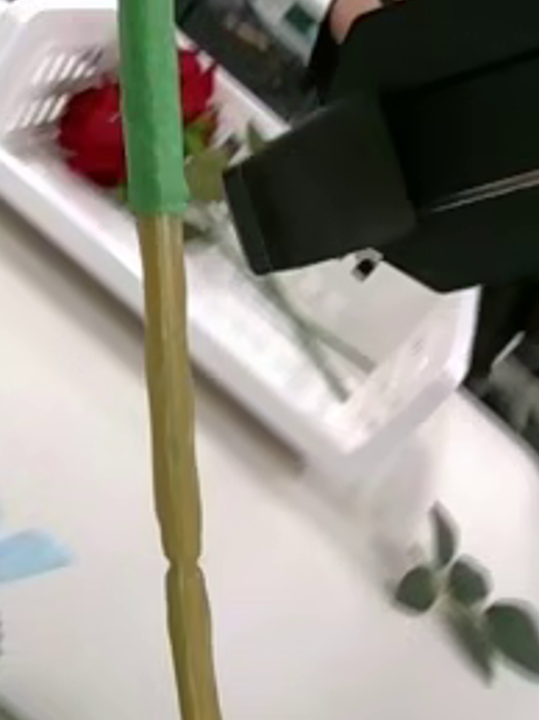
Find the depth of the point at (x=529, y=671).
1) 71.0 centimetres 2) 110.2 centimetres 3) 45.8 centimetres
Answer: 1
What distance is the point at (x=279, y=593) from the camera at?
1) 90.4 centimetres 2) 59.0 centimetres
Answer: 2
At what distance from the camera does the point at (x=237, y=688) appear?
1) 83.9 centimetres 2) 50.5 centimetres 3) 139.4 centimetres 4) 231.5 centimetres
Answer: 2
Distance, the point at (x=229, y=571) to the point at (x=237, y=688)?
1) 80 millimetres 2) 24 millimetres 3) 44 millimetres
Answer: 1
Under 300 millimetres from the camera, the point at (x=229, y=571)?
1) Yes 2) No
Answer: 2
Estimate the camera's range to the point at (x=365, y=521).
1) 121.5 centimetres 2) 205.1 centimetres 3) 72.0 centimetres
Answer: 3
